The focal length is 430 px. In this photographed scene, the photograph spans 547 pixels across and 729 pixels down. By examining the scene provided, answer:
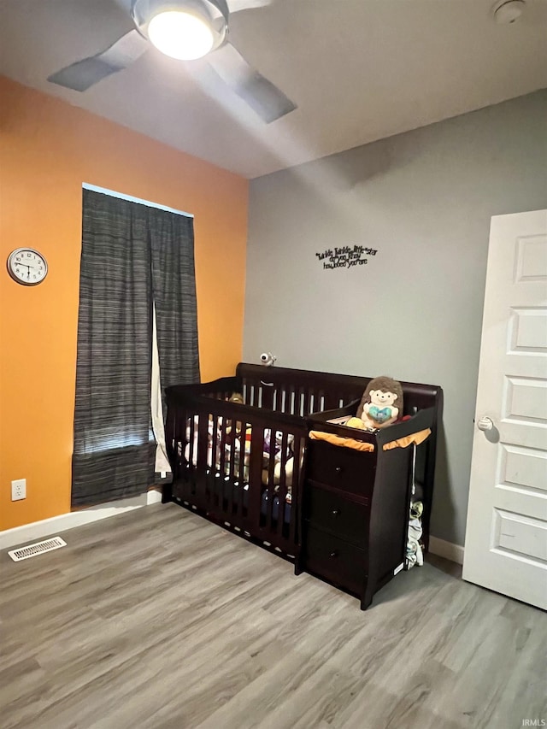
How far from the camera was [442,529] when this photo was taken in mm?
2568

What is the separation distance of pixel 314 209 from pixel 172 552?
246 centimetres

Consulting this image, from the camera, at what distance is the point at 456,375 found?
2486mm

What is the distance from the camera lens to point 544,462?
2045 mm

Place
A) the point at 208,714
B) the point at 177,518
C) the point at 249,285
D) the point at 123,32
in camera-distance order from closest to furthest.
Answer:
the point at 208,714
the point at 123,32
the point at 177,518
the point at 249,285

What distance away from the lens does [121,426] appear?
289 centimetres

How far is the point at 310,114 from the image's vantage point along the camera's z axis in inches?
97.3

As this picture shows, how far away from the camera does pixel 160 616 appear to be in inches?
75.9

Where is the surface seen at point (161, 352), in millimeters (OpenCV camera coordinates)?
(-792, -85, 3088)

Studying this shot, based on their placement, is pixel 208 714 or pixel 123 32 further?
pixel 123 32

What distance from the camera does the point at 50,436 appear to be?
8.57ft

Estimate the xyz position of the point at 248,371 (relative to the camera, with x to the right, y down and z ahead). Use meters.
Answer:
(-0.21, 0.06, 3.56)

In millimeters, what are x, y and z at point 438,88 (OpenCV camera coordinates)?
(830, -1386, 2182)

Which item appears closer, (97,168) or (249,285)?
(97,168)

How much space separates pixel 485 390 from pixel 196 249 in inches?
87.4

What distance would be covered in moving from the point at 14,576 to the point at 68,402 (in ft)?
3.16

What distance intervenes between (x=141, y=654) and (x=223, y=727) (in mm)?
465

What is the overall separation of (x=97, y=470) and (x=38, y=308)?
42.0 inches

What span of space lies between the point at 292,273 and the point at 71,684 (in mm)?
2685

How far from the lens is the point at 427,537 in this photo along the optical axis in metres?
2.61

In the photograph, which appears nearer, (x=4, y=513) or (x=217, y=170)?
(x=4, y=513)

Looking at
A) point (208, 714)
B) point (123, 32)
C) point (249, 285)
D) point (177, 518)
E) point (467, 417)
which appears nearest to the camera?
point (208, 714)

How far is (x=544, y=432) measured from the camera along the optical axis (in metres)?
2.04
